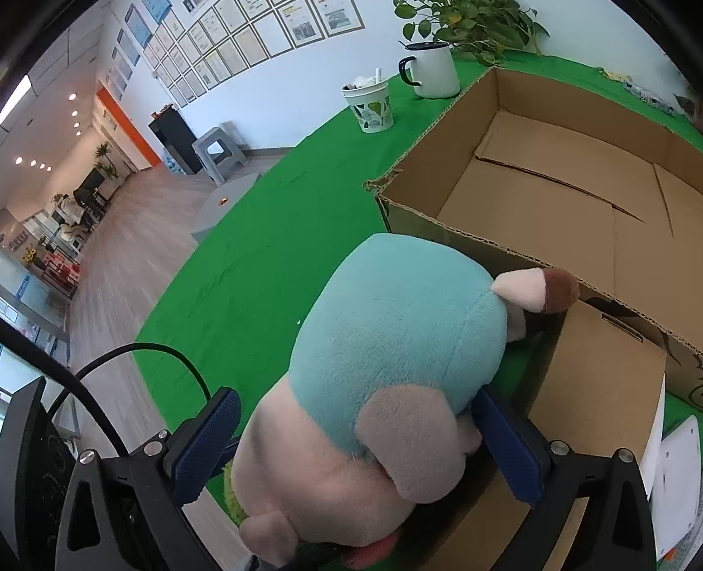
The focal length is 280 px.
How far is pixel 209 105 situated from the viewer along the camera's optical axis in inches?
86.79

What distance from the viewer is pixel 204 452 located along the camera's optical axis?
0.07 m

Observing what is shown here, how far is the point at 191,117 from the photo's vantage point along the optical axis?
8.374 feet

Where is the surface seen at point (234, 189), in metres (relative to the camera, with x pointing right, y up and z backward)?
(-0.639, 0.538, -1.379)

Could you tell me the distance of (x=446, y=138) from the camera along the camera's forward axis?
24.2cm

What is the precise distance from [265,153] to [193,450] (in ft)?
9.64

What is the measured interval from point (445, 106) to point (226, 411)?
530 millimetres

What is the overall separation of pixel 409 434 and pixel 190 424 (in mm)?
75

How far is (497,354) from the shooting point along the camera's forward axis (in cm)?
10.1

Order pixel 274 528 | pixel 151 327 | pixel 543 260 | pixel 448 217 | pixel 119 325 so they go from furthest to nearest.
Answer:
1. pixel 119 325
2. pixel 151 327
3. pixel 448 217
4. pixel 543 260
5. pixel 274 528

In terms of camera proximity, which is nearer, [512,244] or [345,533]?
[345,533]

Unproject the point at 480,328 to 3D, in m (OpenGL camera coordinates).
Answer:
(0.050, -0.016, -0.099)

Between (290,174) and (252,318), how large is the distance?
0.25 metres

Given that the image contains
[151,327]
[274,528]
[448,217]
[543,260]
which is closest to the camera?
[274,528]

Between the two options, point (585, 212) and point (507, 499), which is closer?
point (507, 499)

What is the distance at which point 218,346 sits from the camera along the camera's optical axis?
10.35 inches

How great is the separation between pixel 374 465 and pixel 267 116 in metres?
2.54

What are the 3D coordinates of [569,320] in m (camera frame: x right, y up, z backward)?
(0.119, -0.017, -0.117)

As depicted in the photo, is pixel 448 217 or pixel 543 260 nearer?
pixel 543 260

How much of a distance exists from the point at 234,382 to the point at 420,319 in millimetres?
206

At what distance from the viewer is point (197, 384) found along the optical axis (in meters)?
0.24

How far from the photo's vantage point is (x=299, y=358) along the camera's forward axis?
10.3 centimetres

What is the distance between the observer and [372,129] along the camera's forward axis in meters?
0.40
